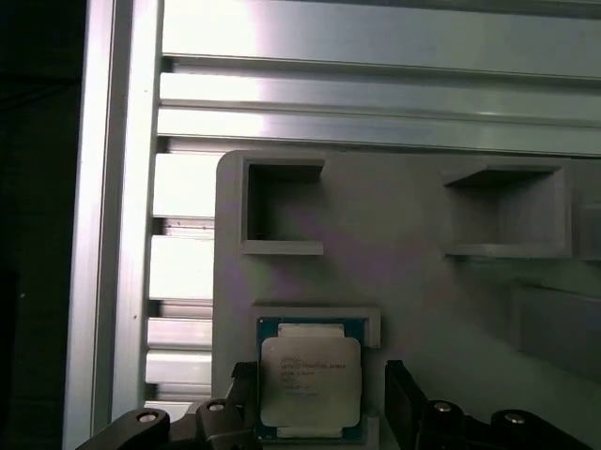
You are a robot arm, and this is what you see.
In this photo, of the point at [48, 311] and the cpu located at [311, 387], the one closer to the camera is the cpu located at [311, 387].
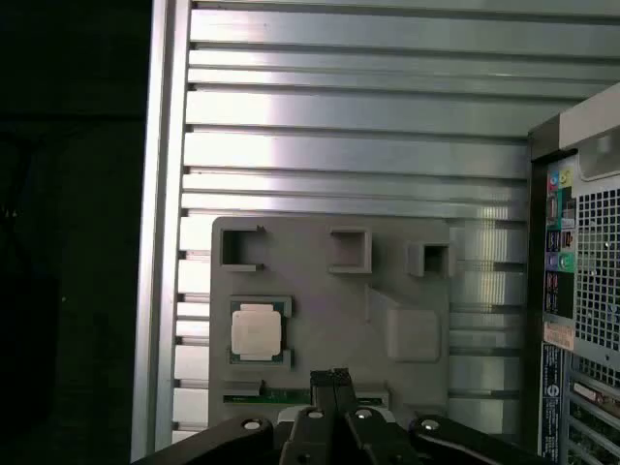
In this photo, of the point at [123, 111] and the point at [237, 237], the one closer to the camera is the point at [237, 237].
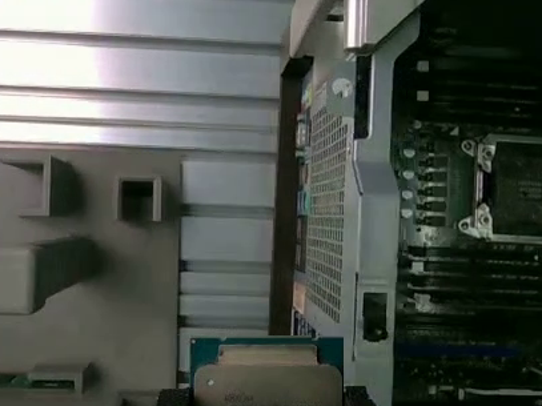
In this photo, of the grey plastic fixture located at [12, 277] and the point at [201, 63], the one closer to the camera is the grey plastic fixture located at [12, 277].
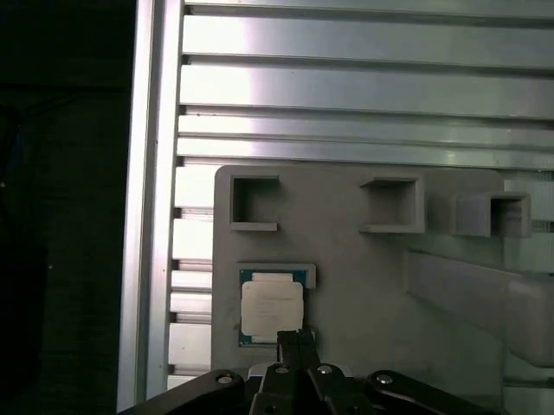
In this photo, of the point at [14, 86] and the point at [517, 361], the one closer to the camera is the point at [517, 361].
